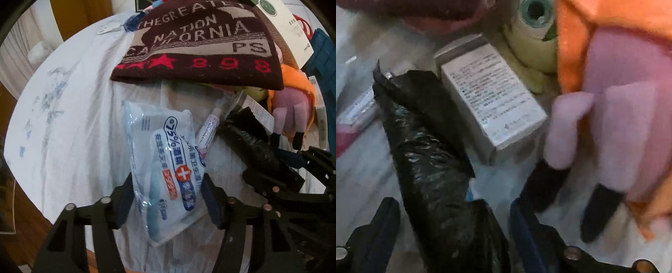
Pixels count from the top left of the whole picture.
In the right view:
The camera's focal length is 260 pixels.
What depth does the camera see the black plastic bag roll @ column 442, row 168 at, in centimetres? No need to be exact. Somewhere near 10 centimetres.
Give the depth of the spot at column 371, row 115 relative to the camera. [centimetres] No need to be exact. Depth: 14 centimetres.
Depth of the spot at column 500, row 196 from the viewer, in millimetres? That's 132 millimetres.
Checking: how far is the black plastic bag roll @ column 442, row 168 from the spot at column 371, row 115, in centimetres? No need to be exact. ~7 centimetres
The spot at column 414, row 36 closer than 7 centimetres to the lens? no
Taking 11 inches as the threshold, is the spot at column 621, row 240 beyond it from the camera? no
